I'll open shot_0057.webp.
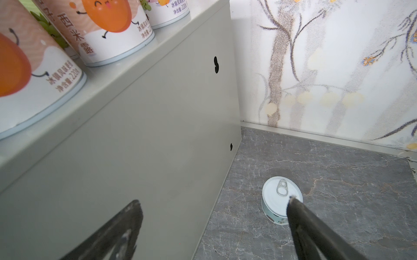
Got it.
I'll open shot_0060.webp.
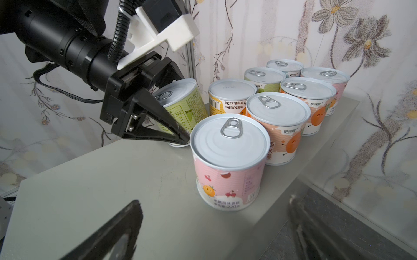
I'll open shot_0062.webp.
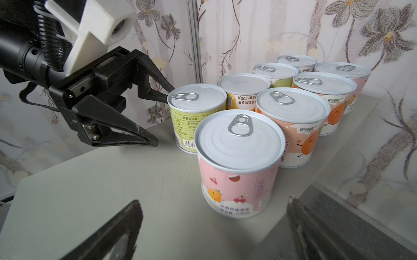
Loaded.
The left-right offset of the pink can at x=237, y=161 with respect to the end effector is 18 millimeters to the right.
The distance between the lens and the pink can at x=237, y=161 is 107 millimeters.
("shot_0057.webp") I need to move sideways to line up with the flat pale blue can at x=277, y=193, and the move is 133 millimeters to the right.
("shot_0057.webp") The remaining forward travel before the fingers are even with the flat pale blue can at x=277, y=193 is 147 millimeters.
